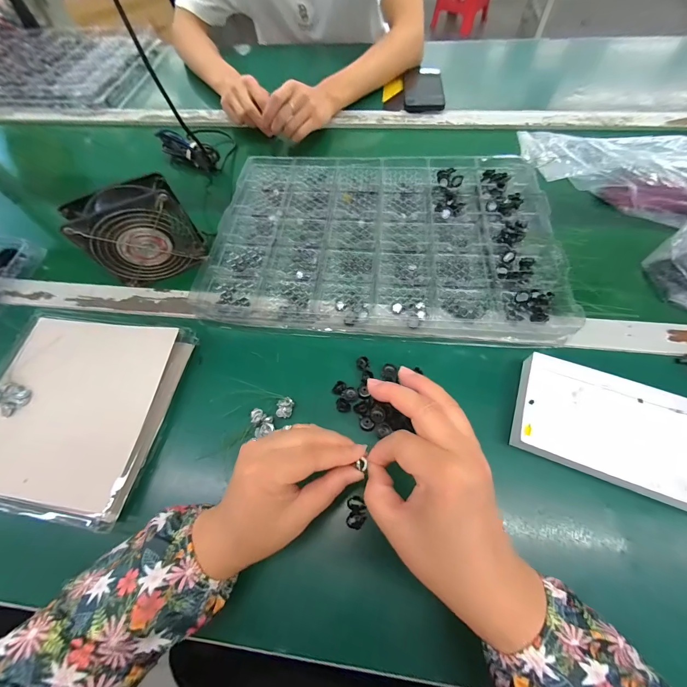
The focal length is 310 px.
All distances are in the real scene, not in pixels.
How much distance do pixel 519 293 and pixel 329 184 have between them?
12.82 inches

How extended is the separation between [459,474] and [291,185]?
18.90 inches

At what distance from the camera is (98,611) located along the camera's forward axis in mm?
210

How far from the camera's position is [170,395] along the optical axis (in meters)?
0.34

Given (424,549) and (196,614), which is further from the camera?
(196,614)

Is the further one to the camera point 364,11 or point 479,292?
point 364,11

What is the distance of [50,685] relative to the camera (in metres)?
0.20

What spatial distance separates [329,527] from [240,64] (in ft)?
3.75

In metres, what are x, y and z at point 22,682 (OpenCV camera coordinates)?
(-0.201, 0.213, 0.195)

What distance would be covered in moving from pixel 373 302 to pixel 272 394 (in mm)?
160

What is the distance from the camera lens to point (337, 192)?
47.5 centimetres

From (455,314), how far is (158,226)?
37.6 cm

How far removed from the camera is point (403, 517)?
18.3cm

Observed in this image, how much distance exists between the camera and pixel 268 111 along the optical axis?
51.4 centimetres

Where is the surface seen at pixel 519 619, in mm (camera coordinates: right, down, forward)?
(95, 149, 168)

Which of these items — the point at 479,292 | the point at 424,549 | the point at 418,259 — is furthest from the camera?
the point at 418,259

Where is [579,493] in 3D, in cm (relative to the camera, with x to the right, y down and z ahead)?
(21.8, 13.8, 28.7)

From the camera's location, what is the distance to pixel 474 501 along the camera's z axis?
0.17m

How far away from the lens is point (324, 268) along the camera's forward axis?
410 millimetres

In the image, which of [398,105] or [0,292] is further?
[398,105]

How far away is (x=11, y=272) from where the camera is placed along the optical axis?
45.2 cm

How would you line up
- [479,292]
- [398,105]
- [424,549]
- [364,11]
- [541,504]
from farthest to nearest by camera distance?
[364,11] > [398,105] > [479,292] > [541,504] > [424,549]

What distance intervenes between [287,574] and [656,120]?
903 millimetres
